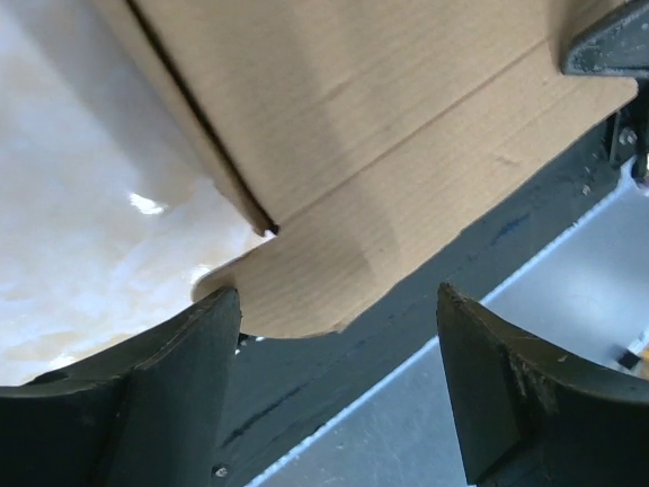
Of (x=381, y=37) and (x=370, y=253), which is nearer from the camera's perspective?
(x=381, y=37)

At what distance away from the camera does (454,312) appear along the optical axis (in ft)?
0.411

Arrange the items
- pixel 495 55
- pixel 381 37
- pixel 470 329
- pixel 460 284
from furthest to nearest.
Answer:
pixel 460 284
pixel 495 55
pixel 381 37
pixel 470 329

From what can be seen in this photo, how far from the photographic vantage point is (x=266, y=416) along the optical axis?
284 mm

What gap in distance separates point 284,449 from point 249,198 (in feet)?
0.766

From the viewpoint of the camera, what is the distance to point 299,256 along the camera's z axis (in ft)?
0.491

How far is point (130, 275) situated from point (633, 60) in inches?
8.68

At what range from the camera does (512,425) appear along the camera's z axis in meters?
0.083

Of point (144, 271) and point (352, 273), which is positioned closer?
point (352, 273)

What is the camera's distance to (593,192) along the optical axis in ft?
1.246

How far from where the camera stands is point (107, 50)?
15.1 centimetres

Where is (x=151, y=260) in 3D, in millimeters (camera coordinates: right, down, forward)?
(-77, 8, 197)

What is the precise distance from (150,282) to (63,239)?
0.041 m

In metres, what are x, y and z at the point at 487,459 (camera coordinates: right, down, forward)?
(0.037, 0.049, 0.098)

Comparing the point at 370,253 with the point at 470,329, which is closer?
the point at 470,329

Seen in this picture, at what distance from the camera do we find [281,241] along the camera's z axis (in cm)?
14.5

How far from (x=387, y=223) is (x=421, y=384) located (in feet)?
0.843

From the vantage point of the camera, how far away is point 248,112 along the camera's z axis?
126 millimetres

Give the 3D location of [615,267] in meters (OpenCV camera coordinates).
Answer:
(0.337, 0.028, 0.498)

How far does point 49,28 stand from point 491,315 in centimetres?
16.0

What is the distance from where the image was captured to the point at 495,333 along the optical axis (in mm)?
99

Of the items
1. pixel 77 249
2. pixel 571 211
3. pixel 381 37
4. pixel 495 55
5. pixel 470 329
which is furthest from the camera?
pixel 571 211

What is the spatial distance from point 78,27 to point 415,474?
0.475 m
